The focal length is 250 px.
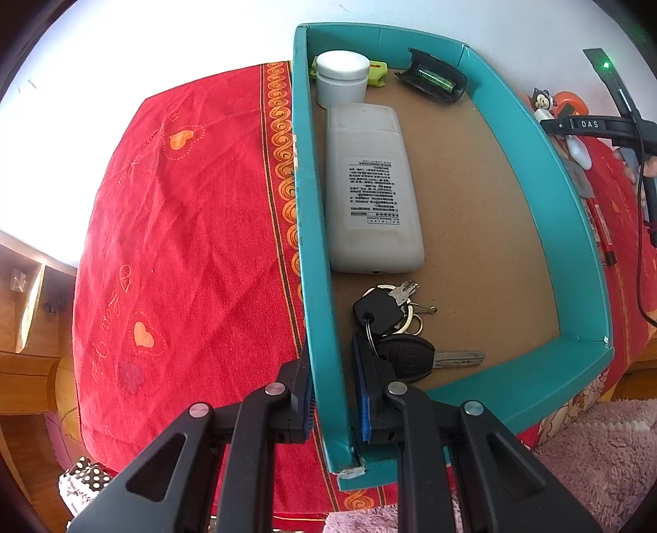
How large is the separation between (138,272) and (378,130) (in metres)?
0.213

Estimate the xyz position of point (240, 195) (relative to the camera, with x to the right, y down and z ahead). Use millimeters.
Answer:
(-69, -69, 170)

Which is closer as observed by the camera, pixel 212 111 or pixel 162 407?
pixel 162 407

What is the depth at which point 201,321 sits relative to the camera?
5.88 inches

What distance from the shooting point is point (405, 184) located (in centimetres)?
14.4

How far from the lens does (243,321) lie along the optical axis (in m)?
0.151

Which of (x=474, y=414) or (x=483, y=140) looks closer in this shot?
(x=474, y=414)

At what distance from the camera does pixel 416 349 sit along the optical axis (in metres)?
0.129

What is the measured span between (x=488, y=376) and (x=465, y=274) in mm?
72

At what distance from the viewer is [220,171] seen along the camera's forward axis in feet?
0.571

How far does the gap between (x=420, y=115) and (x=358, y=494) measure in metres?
0.322

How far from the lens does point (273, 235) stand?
0.533ft

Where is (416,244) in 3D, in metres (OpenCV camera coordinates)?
(0.049, -0.025, 0.138)

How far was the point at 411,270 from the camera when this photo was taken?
14.2 centimetres

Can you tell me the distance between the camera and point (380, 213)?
0.459 feet

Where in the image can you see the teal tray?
[583, 254]

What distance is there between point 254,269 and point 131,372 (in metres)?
0.130
